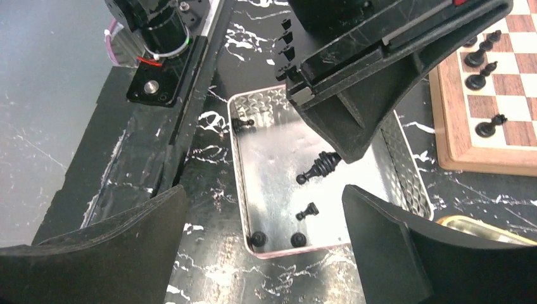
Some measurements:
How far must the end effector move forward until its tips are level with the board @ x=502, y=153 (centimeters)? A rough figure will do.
10 cm.
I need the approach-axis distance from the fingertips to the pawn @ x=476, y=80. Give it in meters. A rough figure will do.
0.17 m.
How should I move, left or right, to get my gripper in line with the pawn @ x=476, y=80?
Right.
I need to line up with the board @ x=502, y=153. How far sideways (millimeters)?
242 mm to the right.
